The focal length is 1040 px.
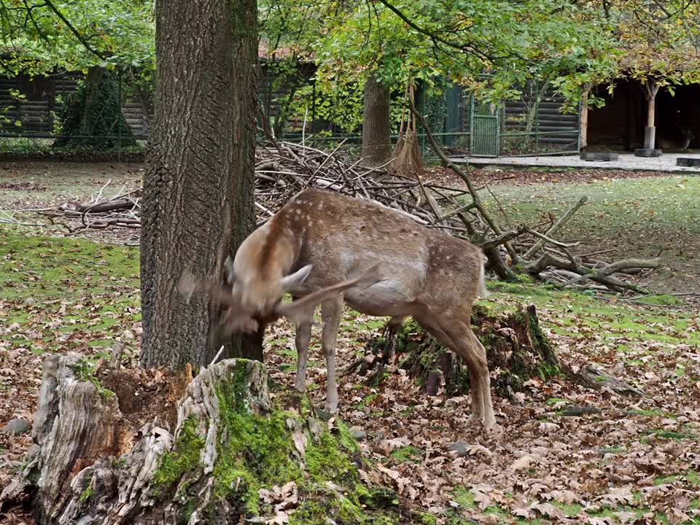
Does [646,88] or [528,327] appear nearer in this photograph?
[528,327]

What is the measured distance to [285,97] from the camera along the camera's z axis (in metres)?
34.9

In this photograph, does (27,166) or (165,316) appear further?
(27,166)

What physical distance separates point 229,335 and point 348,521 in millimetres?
2149

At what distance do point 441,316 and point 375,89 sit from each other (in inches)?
733

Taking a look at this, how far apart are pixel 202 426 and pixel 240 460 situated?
22 cm

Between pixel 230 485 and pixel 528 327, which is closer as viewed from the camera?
pixel 230 485

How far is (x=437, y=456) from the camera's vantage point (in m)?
6.36

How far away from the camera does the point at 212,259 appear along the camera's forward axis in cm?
638

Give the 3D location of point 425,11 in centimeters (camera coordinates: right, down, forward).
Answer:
(125, -417, 1727)

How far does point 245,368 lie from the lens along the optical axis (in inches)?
191

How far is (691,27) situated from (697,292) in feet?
29.6

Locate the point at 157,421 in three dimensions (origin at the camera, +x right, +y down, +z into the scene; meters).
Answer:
(-0.87, 0.72, 4.75)

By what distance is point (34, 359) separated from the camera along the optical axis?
8.30 meters

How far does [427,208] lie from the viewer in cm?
1661

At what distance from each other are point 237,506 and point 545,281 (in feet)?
34.6

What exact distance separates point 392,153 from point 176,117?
17.8 metres

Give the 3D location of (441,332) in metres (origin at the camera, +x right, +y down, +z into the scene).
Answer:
(0.64, 0.49, 7.26)

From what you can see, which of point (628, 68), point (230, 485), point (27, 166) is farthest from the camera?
point (628, 68)

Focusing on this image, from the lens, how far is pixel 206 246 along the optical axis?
636 cm

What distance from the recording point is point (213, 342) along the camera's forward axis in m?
6.36

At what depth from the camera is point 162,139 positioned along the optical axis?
633 centimetres

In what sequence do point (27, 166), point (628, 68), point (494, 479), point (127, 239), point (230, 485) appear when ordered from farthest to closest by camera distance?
point (628, 68) → point (27, 166) → point (127, 239) → point (494, 479) → point (230, 485)
